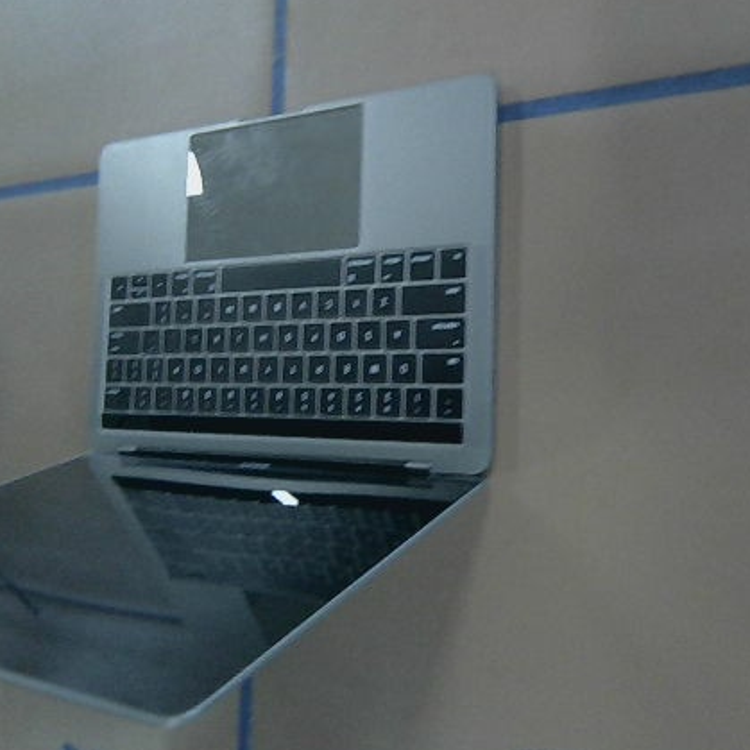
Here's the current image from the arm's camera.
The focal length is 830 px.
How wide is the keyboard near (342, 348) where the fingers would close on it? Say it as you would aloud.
Ten centimetres
